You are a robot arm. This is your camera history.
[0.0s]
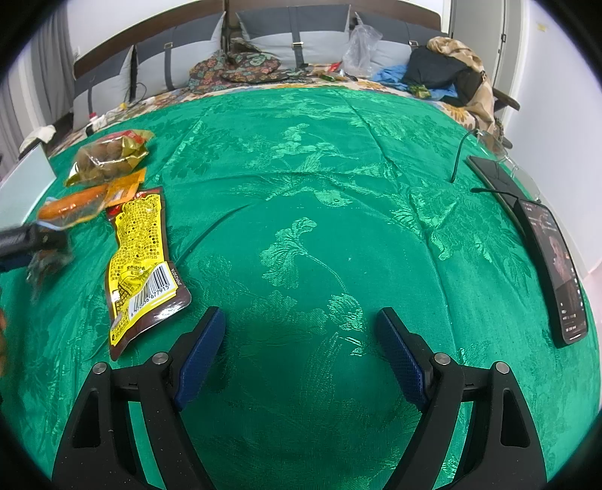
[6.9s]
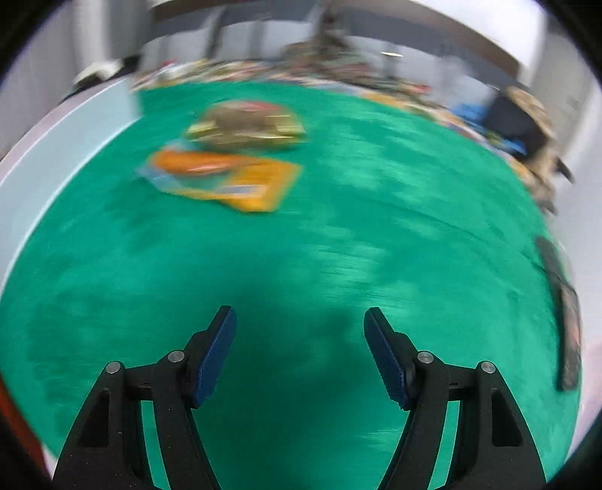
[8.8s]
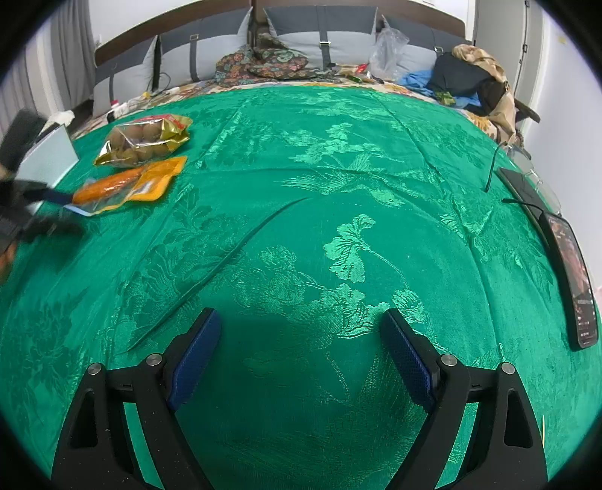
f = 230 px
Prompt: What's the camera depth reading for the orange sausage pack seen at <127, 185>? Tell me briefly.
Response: 7.7 inches, roughly.

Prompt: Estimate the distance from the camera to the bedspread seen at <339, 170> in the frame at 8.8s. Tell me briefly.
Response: Its depth is about 8.0 inches.

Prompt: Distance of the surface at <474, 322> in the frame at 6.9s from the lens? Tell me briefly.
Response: It's about 5.5 inches away.

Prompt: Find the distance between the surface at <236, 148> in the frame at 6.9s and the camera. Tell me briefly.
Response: The depth is 8.9 inches.

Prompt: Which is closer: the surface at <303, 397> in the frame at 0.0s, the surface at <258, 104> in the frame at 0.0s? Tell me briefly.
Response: Going with the surface at <303, 397> in the frame at 0.0s.

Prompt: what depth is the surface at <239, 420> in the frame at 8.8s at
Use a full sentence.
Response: The camera is 3.5 inches from the surface at <239, 420> in the frame at 8.8s.

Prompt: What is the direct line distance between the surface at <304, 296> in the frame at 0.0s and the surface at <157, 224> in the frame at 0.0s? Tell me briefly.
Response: It's about 4.9 inches.

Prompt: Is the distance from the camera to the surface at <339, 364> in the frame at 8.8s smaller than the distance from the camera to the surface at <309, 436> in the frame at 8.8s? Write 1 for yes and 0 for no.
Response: 0

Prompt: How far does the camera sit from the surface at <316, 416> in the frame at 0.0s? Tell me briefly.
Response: I'd say 3.6 inches.

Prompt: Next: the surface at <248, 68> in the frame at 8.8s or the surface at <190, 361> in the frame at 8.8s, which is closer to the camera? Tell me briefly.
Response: Looks like the surface at <190, 361> in the frame at 8.8s.

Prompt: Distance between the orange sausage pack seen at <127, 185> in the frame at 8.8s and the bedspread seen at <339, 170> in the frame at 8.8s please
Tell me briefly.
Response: Just about 8.8 inches.

